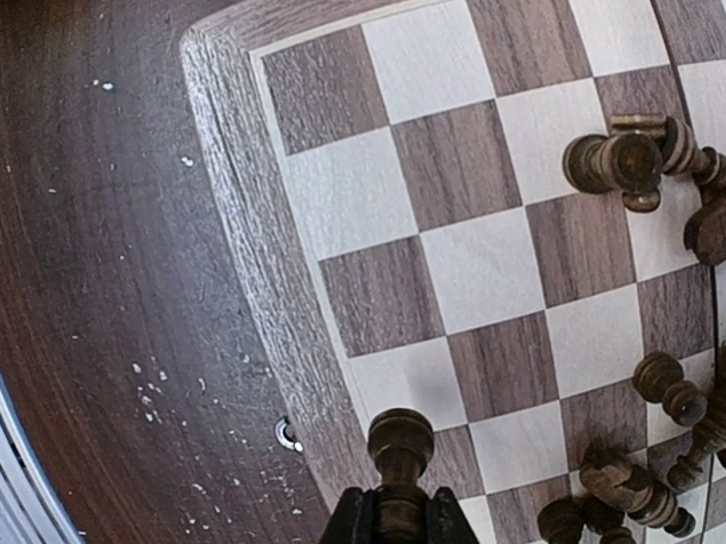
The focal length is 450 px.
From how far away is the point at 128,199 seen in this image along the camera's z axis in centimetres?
15.8

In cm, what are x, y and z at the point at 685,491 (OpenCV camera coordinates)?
(12.2, 8.6, 12.9)

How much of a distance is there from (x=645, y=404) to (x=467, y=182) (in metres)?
0.094

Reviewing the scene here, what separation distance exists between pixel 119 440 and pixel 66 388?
1.43 inches

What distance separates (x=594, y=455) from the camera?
124 mm

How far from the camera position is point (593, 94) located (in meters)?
0.108

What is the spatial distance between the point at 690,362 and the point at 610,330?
35 mm

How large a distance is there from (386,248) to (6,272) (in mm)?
188

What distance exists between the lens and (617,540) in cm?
11.2

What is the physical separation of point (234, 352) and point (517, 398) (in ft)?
0.334

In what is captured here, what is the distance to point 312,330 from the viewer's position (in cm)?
13.3

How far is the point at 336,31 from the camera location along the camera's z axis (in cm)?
11.4

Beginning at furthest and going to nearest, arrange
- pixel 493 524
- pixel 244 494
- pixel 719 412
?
pixel 244 494 > pixel 493 524 > pixel 719 412

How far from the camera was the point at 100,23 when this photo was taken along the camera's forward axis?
14.5 cm

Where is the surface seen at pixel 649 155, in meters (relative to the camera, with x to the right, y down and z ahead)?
(0.061, -0.025, 0.082)

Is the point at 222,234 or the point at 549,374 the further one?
the point at 222,234

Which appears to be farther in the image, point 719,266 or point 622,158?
point 719,266

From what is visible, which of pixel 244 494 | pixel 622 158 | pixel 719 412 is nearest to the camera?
pixel 622 158

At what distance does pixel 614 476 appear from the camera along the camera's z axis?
0.117 m

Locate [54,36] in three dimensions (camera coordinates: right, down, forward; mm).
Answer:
(-137, -101, 148)

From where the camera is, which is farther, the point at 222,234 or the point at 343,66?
the point at 222,234

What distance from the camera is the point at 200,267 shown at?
160 mm

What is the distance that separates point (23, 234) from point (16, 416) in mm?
107
